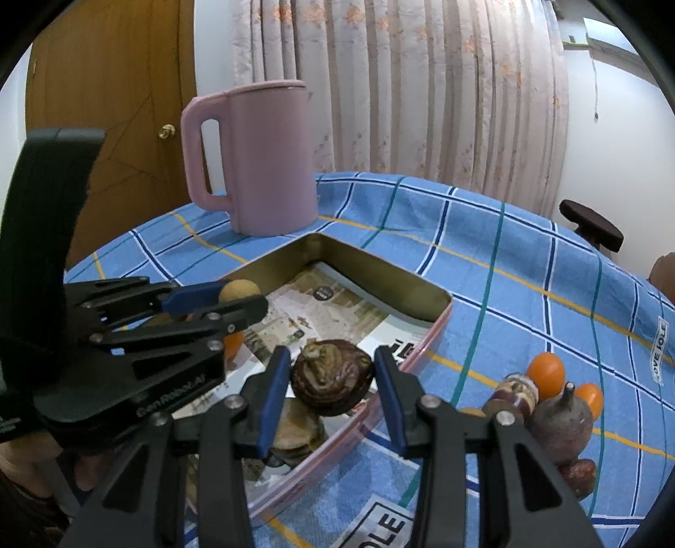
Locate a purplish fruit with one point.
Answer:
[559, 424]

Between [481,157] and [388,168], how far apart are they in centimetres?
58.0

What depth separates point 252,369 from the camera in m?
0.178

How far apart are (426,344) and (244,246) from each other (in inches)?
10.44

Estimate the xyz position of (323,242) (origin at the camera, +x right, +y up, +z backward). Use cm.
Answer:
(-0.6, 4.4, -24.6)

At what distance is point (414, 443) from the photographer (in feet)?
0.203

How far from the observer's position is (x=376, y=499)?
0.105 metres

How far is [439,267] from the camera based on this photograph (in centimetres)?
27.3

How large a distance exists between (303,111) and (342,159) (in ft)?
2.484

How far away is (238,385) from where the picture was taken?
0.167 m

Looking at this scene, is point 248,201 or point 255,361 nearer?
point 255,361

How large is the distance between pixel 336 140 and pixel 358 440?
1.019 m

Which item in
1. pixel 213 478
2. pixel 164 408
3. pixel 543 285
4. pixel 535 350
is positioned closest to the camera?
pixel 213 478

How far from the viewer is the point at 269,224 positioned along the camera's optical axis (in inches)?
13.43

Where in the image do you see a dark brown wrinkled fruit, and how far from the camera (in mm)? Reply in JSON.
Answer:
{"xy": [332, 376], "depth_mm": 107}

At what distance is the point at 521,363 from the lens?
0.538ft

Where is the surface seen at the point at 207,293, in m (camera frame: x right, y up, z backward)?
(-0.081, -0.003, -0.159)

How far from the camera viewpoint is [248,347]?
7.62 inches

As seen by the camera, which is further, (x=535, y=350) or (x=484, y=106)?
(x=484, y=106)
